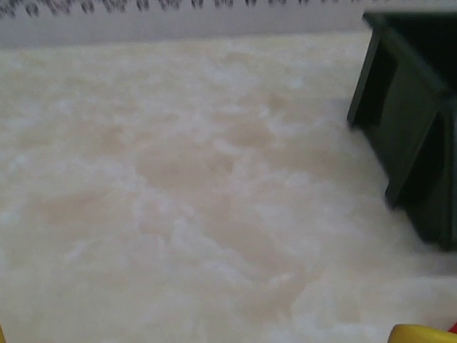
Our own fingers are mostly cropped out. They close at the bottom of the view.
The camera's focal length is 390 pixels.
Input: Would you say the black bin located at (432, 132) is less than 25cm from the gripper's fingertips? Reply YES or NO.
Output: YES.
